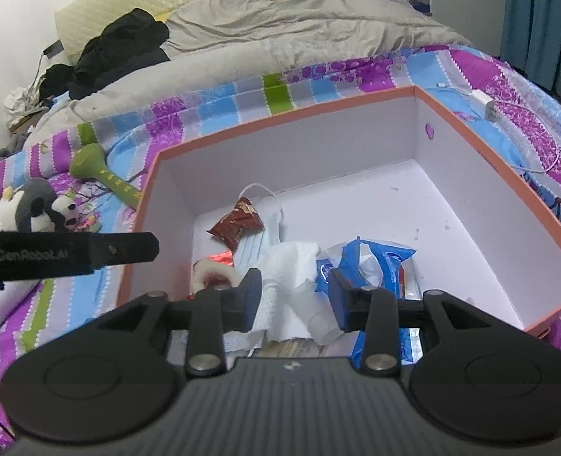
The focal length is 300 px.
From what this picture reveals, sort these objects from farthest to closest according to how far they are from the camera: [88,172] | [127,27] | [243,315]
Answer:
1. [127,27]
2. [88,172]
3. [243,315]

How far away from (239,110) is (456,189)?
445 millimetres

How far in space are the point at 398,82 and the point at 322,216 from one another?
388 millimetres

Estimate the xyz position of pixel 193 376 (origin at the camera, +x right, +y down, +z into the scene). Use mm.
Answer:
(-18, 31, 56)

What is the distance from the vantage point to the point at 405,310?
87 mm

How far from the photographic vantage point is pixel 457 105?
464 mm

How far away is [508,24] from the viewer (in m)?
1.305

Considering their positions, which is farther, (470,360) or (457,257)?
(457,257)

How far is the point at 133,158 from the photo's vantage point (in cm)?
56.9

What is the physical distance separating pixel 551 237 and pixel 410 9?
3.420 feet

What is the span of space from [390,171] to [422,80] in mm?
303

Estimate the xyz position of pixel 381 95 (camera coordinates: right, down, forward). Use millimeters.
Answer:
(125, -162, 333)

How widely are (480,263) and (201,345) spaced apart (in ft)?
1.044

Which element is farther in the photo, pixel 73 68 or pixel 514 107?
pixel 73 68

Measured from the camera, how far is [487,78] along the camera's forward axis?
1.502ft

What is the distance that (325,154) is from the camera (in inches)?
15.18

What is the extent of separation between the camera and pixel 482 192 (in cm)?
25.6

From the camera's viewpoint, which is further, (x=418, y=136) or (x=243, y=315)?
(x=418, y=136)

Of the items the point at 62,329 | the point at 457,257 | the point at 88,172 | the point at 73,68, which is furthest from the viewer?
the point at 73,68

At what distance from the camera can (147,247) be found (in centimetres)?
17.5

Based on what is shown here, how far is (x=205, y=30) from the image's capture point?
0.836m

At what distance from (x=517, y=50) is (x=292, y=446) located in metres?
2.557

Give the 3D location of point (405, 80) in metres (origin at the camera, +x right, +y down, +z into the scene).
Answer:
(0.265, -0.311, 0.546)
